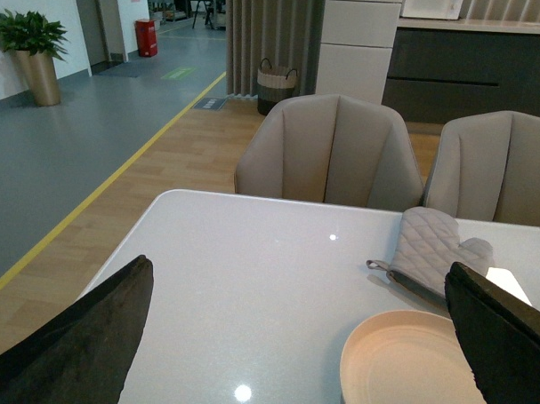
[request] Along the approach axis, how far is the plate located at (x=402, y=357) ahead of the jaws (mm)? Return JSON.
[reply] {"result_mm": 210}
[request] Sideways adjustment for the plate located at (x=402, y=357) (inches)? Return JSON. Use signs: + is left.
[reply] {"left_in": -6.6}
